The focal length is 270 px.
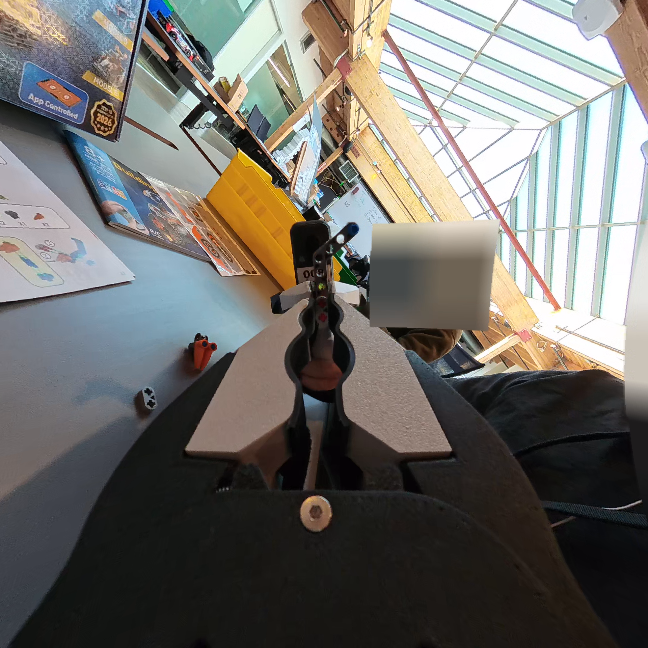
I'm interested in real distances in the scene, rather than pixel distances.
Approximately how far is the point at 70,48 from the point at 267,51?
668.6 cm

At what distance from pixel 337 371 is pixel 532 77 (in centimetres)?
701.7

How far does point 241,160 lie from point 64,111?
0.29 m

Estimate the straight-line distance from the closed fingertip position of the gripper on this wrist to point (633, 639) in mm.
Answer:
273

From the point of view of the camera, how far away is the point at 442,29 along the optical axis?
15.894ft

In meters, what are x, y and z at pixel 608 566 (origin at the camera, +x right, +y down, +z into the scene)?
(0.198, 0.169, 0.189)

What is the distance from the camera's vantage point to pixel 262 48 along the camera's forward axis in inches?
191.24

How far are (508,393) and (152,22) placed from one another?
8.729ft

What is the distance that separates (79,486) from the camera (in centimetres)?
11.7

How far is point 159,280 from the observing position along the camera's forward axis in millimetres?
246

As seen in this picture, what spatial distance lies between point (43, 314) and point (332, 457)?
9.75 inches

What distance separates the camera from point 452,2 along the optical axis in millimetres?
4305

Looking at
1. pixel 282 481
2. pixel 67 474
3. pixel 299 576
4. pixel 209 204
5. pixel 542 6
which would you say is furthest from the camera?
pixel 542 6

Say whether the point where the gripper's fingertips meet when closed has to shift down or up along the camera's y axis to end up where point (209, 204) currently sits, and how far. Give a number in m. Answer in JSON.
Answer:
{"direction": "up", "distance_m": 0.204}

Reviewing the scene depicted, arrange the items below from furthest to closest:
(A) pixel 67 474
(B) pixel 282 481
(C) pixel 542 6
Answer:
1. (C) pixel 542 6
2. (B) pixel 282 481
3. (A) pixel 67 474

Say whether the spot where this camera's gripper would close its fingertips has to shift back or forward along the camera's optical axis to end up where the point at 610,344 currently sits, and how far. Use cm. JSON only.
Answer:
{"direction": "forward", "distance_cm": 442.6}

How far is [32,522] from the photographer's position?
0.331 ft

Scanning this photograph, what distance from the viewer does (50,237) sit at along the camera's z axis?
180 millimetres

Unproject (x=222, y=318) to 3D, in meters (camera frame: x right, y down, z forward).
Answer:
(-0.110, -0.006, 0.294)

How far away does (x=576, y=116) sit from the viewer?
4.66 meters

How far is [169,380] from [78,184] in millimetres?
200

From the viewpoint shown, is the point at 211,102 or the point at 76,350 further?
the point at 211,102

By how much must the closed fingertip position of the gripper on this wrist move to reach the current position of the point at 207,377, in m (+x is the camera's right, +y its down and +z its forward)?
(-0.036, 0.031, -0.067)

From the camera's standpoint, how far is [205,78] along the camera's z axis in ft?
7.30

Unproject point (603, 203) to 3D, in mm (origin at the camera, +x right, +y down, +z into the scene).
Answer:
(4878, -2105, 4743)

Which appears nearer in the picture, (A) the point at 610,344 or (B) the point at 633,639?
(B) the point at 633,639
